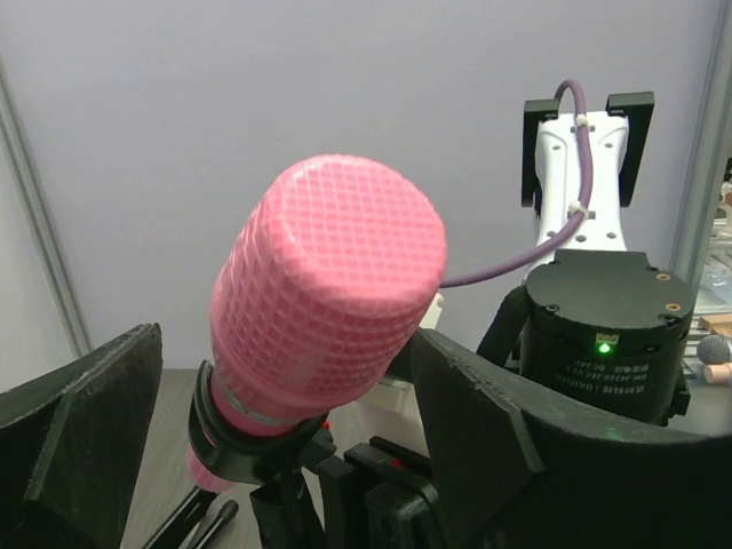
Operator: Where along the depth axis is the pink microphone at x=328, y=279, counting from the camera?
(A) 3 inches
(B) 5 inches
(C) 8 inches
Robot: (A) 3 inches
Operator: Does a 3 inches opening suffice to grasp the pink microphone at x=328, y=279 across its width?
(A) Yes
(B) No
Robot: (A) Yes
